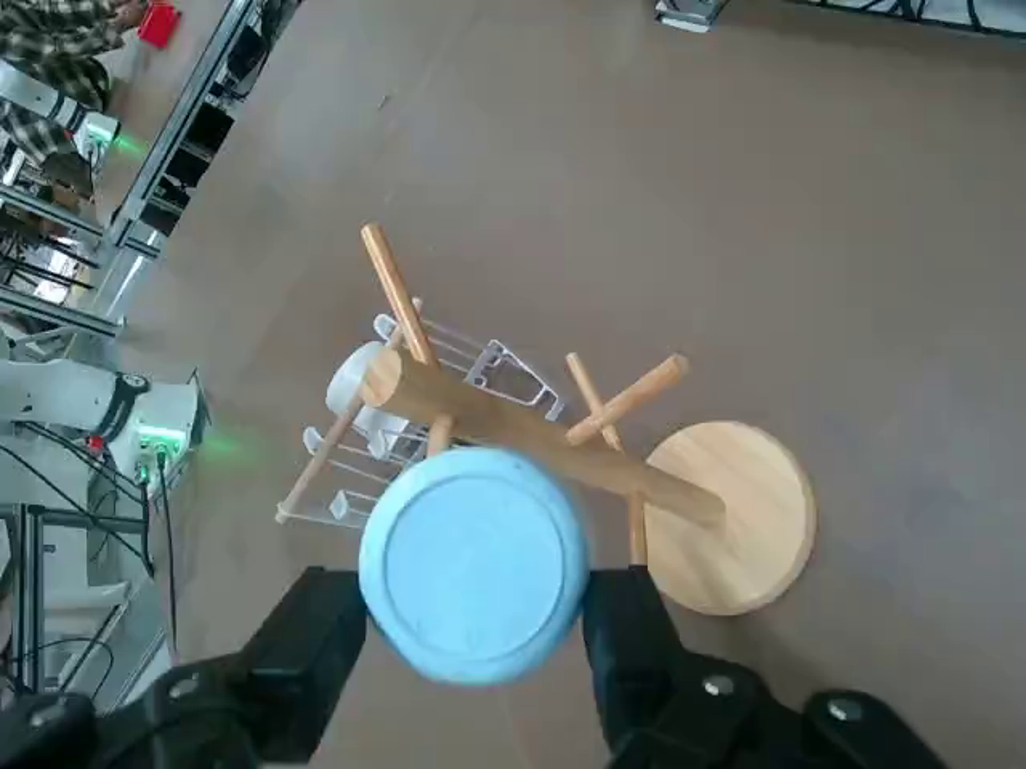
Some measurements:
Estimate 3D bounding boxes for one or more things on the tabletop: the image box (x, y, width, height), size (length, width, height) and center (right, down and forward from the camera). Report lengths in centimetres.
- wooden mug tree: [281, 224, 535, 391]; [14.4, 13.3, 34.2]; [5.9, 5.4, 36.4] cm

